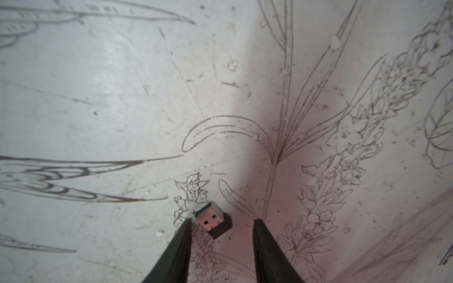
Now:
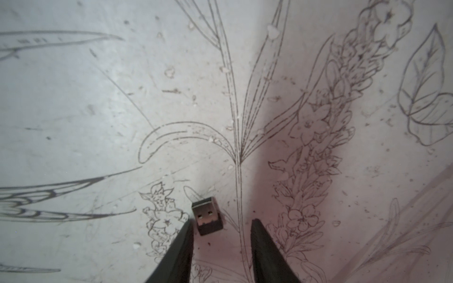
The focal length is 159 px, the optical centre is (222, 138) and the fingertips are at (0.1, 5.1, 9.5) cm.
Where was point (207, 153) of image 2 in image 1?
[249, 150]
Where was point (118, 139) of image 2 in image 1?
[167, 124]
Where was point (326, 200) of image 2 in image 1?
[343, 207]
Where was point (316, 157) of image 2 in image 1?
[345, 166]
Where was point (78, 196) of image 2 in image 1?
[112, 177]
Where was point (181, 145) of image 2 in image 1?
[226, 139]
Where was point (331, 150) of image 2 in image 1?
[358, 161]
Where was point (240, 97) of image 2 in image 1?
[291, 100]
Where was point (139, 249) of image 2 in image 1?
[161, 237]
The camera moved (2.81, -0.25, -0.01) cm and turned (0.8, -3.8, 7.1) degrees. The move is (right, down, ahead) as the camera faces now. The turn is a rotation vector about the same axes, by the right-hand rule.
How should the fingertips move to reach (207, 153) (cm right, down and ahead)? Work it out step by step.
Same point in image 1: (249, 150)
Lens distortion: small
Without the rotation = (249, 150) rotated by (-0.8, 3.8, -7.1) degrees = (261, 148)
Parallax in x = 261 - 207 = 54 px
Pixels from centre = 261 - 222 = 39 px
Depth = (focal length × move right - pixels from centre × move ahead) / parallax = (159 × 2.81 - 39 × (-0.01)) / 54 = (446.79 - (-0.39)) / 54 = 447.18 / 54 = 8.3 cm
Right of the camera = (x - centre x) × depth / focal length = (207 - 222) × 8.3 / 159 = -0.8 cm
Down from the camera = (y - centre y) × depth / focal length = (153 - 138) × 8.3 / 159 = 0.8 cm
From the fingertips = (right, down, depth) - fingertips = (-0.8, 0.8, 8.3) - (0.1, 5.1, 9.5) = (-0.9, -4.3, -1.2) cm
Between the fingers? no
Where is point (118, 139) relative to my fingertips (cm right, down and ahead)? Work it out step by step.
Same point in image 1: (167, 124)
Lens distortion: small
Without the rotation = (167, 124) rotated by (-0.8, 3.8, -7.1) degrees = (177, 133)
Parallax in x = 177 - 118 = 59 px
Pixels from centre = 177 - 222 = -45 px
Depth = (focal length × move right - pixels from centre × move ahead) / parallax = (159 × 2.81 - (-45) × (-0.01)) / 59 = (446.79 - 0.45) / 59 = 446.34 / 59 = 7.6 cm
Right of the camera = (x - centre x) × depth / focal length = (118 - 222) × 7.6 / 159 = -5.0 cm
Down from the camera = (y - centre y) × depth / focal length = (139 - 138) × 7.6 / 159 = 0.0 cm
From the fingertips = (right, down, depth) - fingertips = (-5.0, 0.0, 7.6) - (0.1, 5.1, 9.5) = (-5.1, -5.1, -1.9) cm
Between the fingers? no
